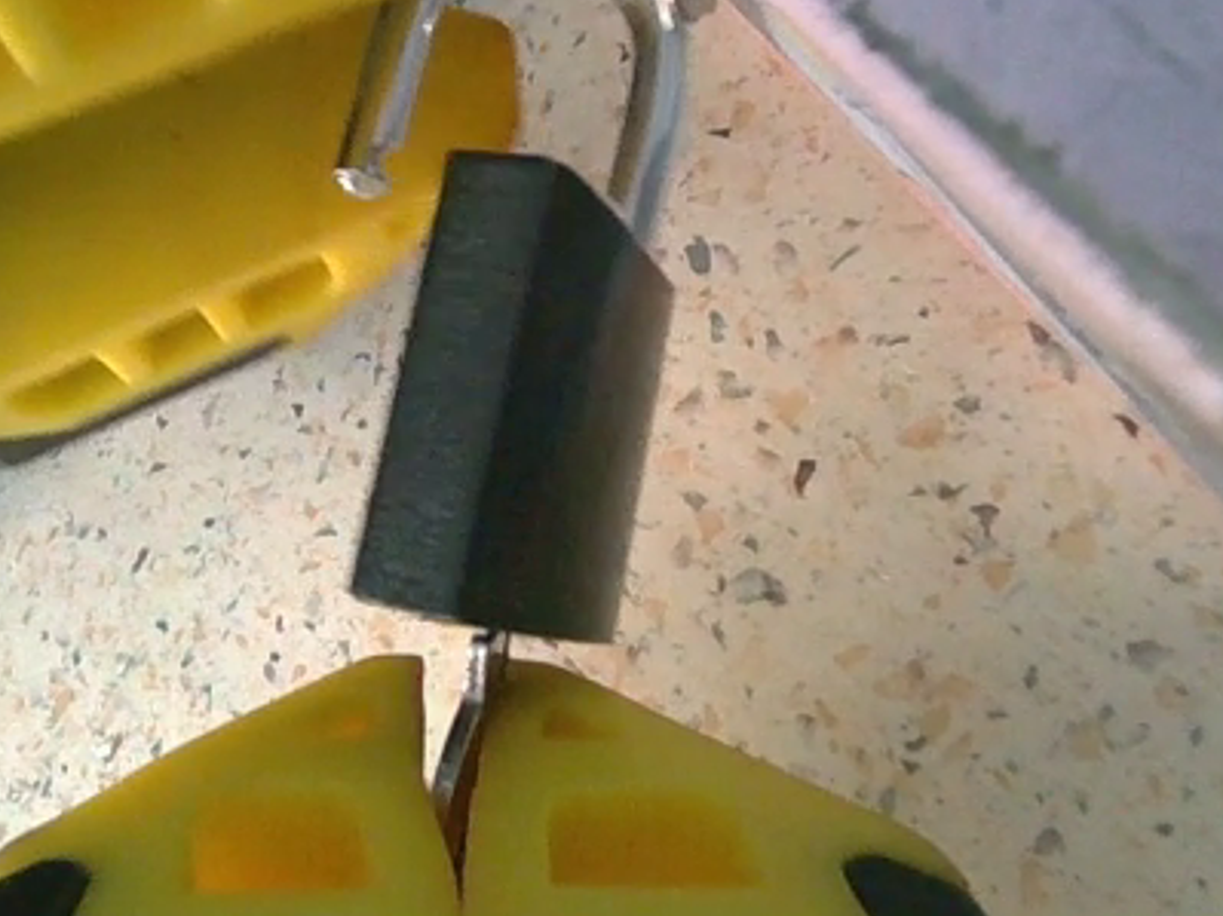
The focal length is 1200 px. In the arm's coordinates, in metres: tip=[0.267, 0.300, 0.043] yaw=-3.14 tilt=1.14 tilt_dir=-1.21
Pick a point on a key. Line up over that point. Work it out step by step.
Key: at (470, 721)
Spot straight below the gripper: (671, 789)
Gap right in the picture ≈ 0.008 m, ignoring height (the point only appears left of the landing spot because of the viewpoint)
Gap up in the picture ≈ -0.002 m
Picture right, in the arm's axes = (cos(yaw), sin(yaw)) = (cos(-3.14), sin(-3.14)) = (-1.000, -0.002)
Picture up, in the arm's axes = (-sin(yaw), cos(yaw)) = (0.002, -1.000)
Move = gap right * picture right + gap up * picture up = 0.008 * (-1.000, -0.002) + (-0.002) * (0.002, -1.000) = (-0.008, 0.002) m
Goal = tip + move = (0.267, 0.300) + (-0.008, 0.002) = (0.259, 0.302) m
Length of the move = sqrt((-0.008)^2 + 0.002^2) = 0.008 m
Lined up before the move (within 0.02 m)? 0.008 < 0.02, so yes
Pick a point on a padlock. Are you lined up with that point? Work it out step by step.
Padlock: at (519, 402)
Spot straight below the gripper: (671, 789)
Gap right in the picture ≈ 0.021 m, ignoring height (the point only appears left of the landing spot because of the viewpoint)
Gap up in the picture ≈ 0.014 m
Picture right, in the arm's axes = (cos(yaw), sin(yaw)) = (cos(-3.14), sin(-3.14)) = (-1.000, -0.002)
Picture up, in the arm's axes = (-sin(yaw), cos(yaw)) = (0.002, -1.000)
Move = gap right * picture right + gap up * picture up = 0.021 * (-1.000, -0.002) + 0.014 * (0.002, -1.000) = (-0.021, -0.014) m
Goal = tip + move = (0.267, 0.300) + (-0.021, -0.014) = (0.246, 0.286) m
Length of the move = sqrt((-0.021)^2 + (-0.014)^2) = 0.025 m
Lined up (within 0.02 m)? 0.025 >= 0.02, so no
